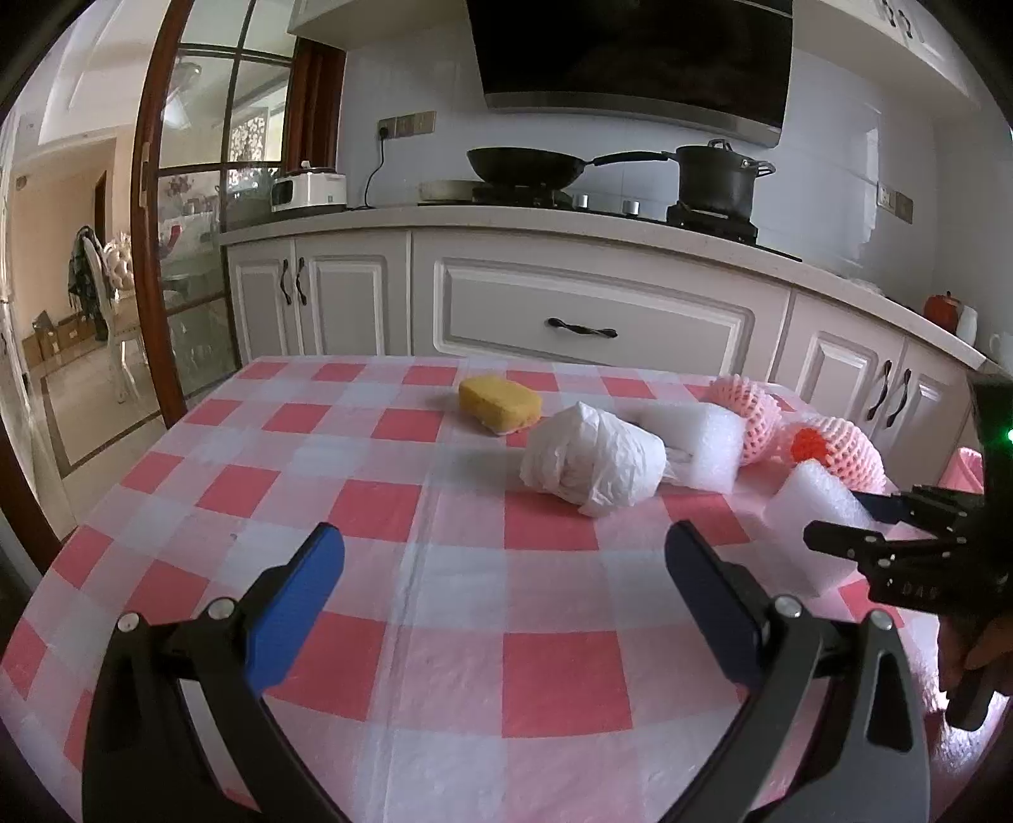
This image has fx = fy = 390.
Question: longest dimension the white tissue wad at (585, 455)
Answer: 3.6 inches

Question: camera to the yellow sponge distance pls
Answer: 12.5 inches

